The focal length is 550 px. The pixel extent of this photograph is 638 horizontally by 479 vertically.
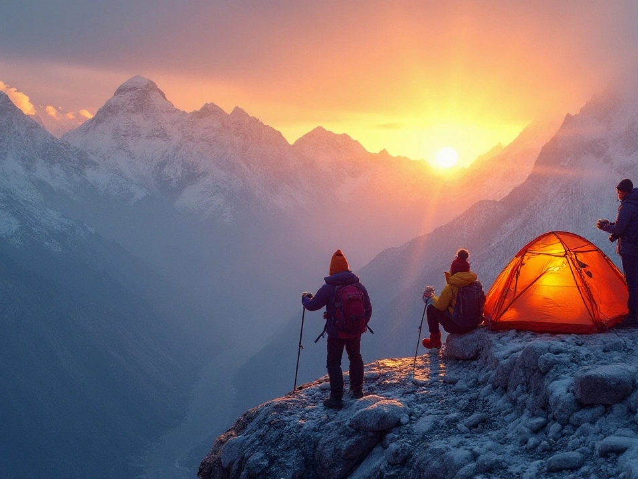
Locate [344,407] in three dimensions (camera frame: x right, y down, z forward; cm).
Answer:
(59, 380, 1235)

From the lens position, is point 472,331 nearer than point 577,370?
No

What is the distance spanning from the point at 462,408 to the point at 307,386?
5.00 meters

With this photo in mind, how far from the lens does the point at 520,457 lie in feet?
28.8

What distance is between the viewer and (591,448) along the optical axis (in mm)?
8165

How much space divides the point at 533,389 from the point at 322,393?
17.8 feet

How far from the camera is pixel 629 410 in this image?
8574 millimetres

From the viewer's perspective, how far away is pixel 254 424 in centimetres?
1309

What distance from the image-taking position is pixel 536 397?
32.7ft

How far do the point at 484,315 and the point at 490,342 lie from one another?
137 centimetres

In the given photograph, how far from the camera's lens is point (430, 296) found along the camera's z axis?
1445cm

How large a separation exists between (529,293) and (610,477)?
651cm

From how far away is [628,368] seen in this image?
907 cm

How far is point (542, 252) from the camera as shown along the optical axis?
1425 centimetres

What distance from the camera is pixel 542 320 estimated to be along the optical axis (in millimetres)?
12849

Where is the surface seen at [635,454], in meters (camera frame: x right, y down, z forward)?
(4.52, 3.06, 7.52)

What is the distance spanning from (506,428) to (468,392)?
192 centimetres

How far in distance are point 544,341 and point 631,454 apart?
12.1 feet

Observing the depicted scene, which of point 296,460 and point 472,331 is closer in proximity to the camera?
point 296,460

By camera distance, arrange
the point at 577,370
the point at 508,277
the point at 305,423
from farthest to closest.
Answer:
the point at 508,277 → the point at 305,423 → the point at 577,370

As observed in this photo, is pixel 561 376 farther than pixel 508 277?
No

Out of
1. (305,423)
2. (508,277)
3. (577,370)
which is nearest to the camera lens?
(577,370)

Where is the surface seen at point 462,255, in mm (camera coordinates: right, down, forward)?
(3697, 421, 13857)
